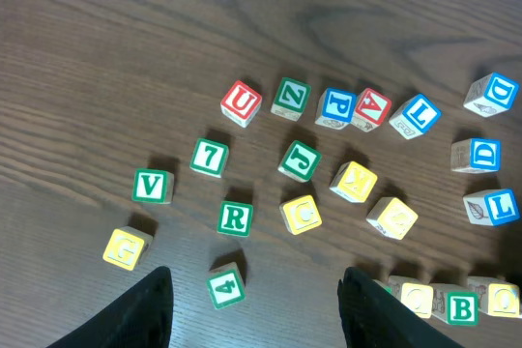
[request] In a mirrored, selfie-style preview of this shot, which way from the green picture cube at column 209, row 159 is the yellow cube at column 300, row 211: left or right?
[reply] Left.
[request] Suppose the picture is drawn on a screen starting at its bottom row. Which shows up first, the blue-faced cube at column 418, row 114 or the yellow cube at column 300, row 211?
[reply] The yellow cube.
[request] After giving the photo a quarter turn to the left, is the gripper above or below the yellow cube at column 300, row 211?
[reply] Below.
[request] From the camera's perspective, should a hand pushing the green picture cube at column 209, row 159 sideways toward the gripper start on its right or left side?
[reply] Left.
